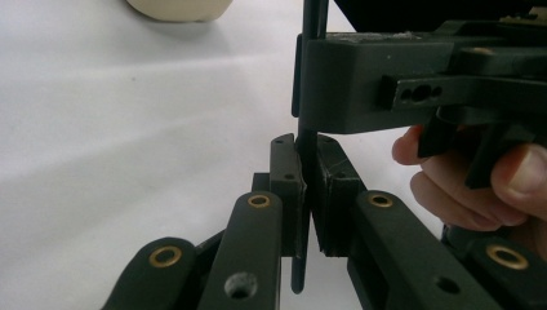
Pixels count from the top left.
Input: Does the surface at 32,160 or the surface at 352,243 sit farther from the camera?
Output: The surface at 32,160.
Input: I want to know how far the surface at 352,247 is from the camera. [cm]
Output: 7.8 cm.
Input: What is the distance between the surface at 492,163 and the surface at 352,243, measured point to point? [cm]
Output: 6.2 cm.
Input: Checking: how far is the surface at 492,163 from my camera right now? [cm]
Output: 9.7 cm.
Input: Taking the surface at 316,185 as the reference, how far behind it is the surface at 103,127 in depth? [cm]
Output: 4.8 cm.
Input: Guess how far the surface at 123,208 is from the lens. [cm]
Output: 12.7 cm.
Input: Compute the norm of the vector from the surface at 316,185 to the surface at 32,160. [cm]
Output: 11.5 cm.
